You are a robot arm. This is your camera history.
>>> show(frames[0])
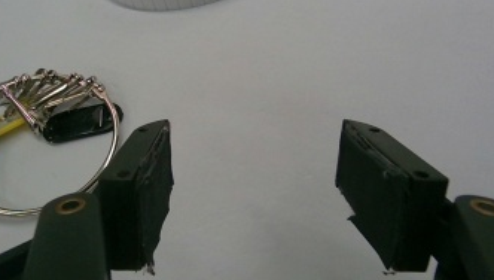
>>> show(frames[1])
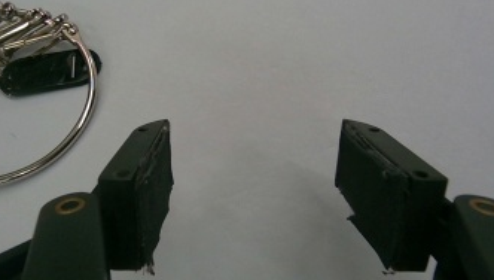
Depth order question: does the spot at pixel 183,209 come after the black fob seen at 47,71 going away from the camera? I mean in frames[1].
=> No
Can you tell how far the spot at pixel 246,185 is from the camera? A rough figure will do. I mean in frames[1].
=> Roughly 12 centimeters
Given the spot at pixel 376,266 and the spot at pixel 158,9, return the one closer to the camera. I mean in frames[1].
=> The spot at pixel 376,266
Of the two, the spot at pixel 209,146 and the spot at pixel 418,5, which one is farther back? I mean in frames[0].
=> The spot at pixel 418,5
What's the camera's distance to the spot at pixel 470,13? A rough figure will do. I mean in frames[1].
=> Roughly 16 centimeters
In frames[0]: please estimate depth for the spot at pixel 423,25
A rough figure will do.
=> Roughly 21 centimeters
